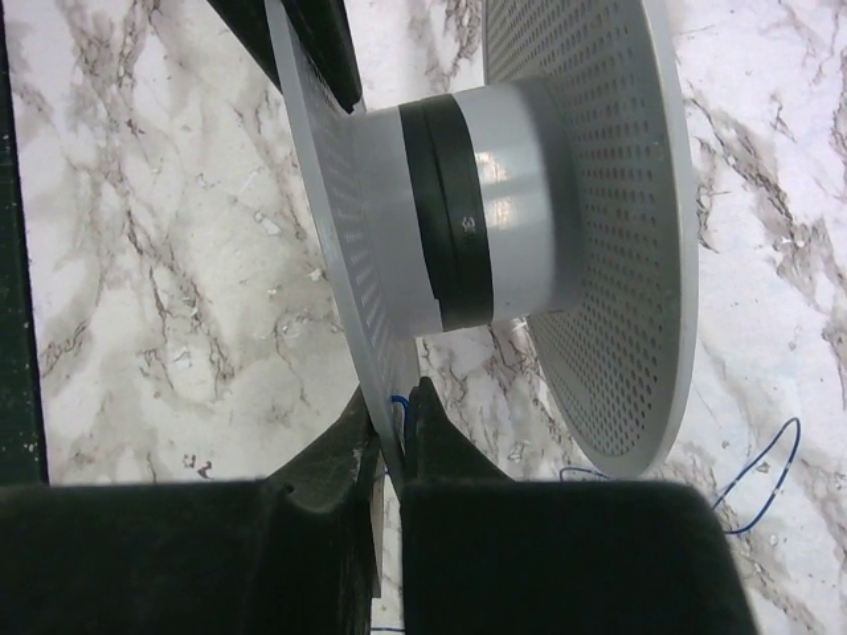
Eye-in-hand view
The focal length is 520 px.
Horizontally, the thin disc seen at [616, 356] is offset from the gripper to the right.
